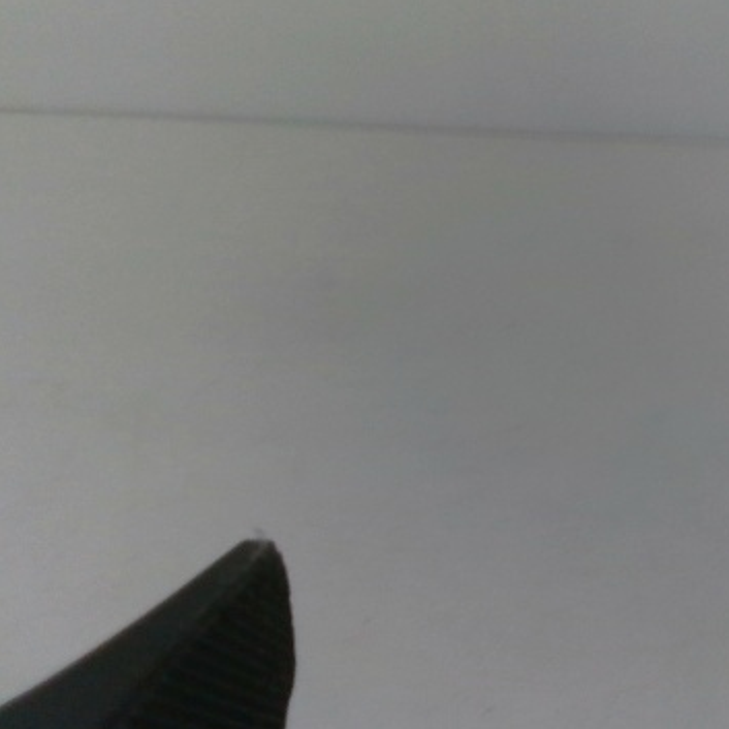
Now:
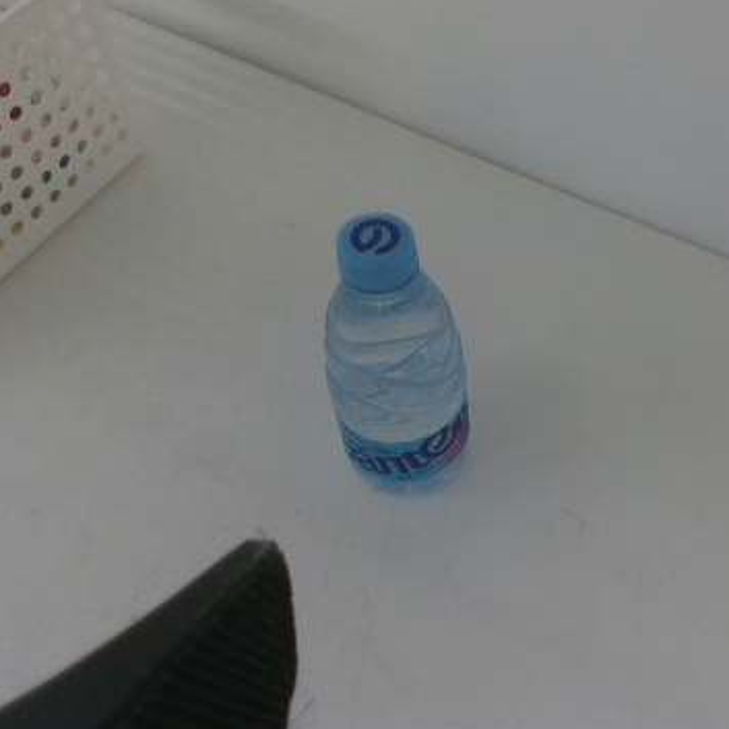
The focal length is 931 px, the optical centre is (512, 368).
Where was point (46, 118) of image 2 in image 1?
out of view
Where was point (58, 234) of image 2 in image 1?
out of view
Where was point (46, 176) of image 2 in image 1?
out of view
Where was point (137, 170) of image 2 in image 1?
out of view
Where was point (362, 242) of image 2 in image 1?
out of view
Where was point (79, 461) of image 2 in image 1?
out of view
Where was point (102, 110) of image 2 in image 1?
out of view
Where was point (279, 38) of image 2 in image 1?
out of view
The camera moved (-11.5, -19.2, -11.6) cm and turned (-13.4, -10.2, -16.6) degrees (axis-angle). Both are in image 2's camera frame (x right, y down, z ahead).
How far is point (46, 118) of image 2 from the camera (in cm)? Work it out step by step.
Same point in image 1: out of view, so can't triangulate
Estimated depth ≈ 54.5 cm
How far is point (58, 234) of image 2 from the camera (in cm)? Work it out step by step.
Same point in image 1: out of view, so can't triangulate
Estimated depth ≈ 59.0 cm
